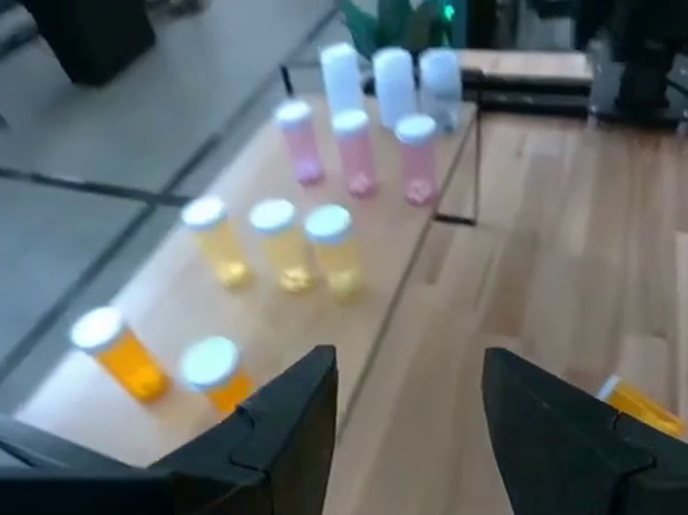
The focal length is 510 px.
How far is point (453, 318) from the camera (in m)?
0.488
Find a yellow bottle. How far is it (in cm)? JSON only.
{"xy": [101, 335], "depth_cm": 25.2}
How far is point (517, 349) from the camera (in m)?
0.455
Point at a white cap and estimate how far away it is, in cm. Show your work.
Pixel: (209, 363)
Edges: (182, 377), (237, 349)
Span in pixels = √((237 - 182)² + (377 - 349)²) = 62 px
Real span ≈ 2.8 cm
Depth = focal length · real span / span in pixels = 510 · 2.8 / 62 = 23.0 cm
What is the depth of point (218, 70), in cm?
286.5
